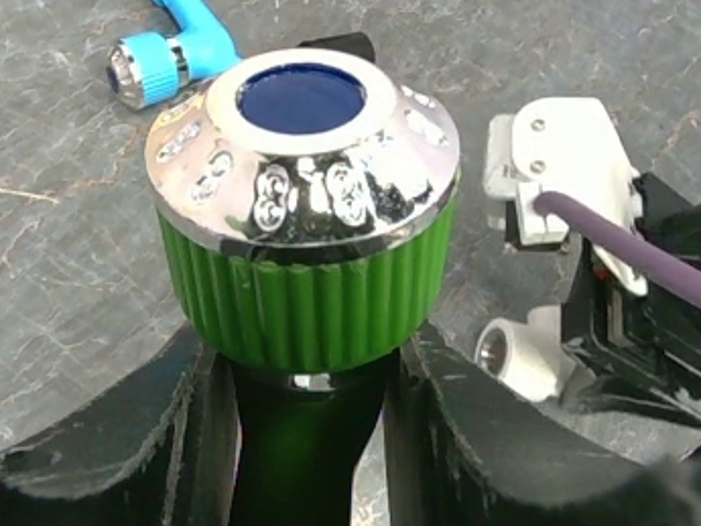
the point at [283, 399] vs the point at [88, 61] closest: the point at [283, 399]
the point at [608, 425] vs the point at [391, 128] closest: the point at [391, 128]
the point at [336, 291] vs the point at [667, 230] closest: the point at [336, 291]
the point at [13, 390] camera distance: 36.0 centimeters
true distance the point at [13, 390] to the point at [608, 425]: 30.3 centimeters
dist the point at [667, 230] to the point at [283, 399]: 25.1 centimeters
